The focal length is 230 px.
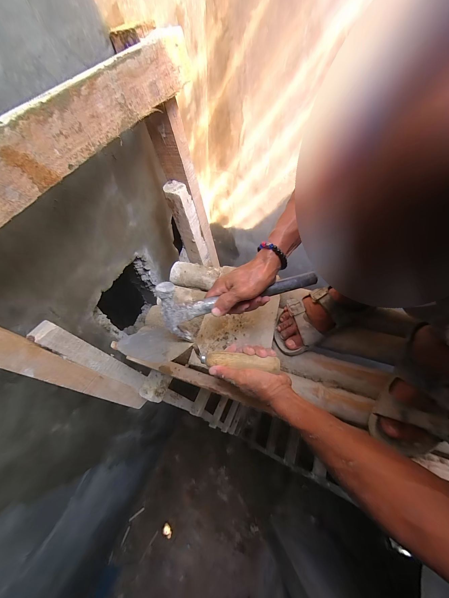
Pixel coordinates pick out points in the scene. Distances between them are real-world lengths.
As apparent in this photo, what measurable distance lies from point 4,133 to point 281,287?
0.36 meters

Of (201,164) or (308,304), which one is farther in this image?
(201,164)

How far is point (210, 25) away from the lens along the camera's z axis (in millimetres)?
491

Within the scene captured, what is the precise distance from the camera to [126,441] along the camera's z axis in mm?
1260

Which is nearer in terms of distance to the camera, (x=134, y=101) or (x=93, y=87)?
(x=93, y=87)

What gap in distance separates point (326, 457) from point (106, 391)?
407 mm

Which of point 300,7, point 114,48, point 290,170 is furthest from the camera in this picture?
point 290,170

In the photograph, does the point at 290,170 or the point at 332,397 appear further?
the point at 290,170

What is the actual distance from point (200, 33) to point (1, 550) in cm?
135.8

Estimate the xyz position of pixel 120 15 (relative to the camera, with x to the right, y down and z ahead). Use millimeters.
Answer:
(-154, -419, 338)

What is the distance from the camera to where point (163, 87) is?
32.9cm

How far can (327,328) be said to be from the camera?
0.47 metres

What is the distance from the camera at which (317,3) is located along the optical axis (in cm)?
41.3

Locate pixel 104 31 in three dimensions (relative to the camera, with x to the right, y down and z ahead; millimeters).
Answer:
(-171, -382, 327)

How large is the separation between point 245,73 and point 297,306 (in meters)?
0.56

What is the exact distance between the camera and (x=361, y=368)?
0.48 m

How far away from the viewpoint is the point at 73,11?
0.29 m

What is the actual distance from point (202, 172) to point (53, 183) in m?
0.62

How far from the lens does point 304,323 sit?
1.590 feet

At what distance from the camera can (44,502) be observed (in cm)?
72.8

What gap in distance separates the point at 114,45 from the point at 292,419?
23.61 inches

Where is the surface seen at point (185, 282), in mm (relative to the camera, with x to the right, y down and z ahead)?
(-108, -44, 638)

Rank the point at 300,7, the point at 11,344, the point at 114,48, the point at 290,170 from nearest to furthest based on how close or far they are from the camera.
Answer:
1. the point at 11,344
2. the point at 114,48
3. the point at 300,7
4. the point at 290,170
